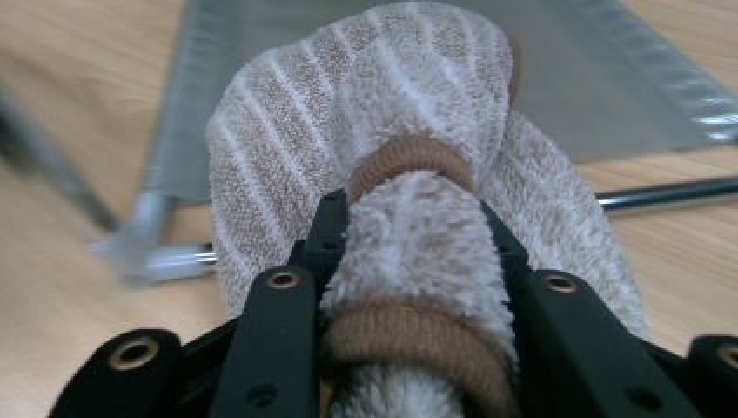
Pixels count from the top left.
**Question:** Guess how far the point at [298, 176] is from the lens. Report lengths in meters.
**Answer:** 0.105 meters.

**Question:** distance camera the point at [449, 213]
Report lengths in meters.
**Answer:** 0.074 meters.

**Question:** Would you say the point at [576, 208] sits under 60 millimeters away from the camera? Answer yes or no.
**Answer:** No.

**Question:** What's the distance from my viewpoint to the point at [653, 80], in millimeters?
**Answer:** 203 millimeters.

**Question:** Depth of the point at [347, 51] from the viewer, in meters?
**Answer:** 0.121 meters.

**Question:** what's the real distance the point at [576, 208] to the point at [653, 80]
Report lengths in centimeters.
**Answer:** 15.5 centimeters.

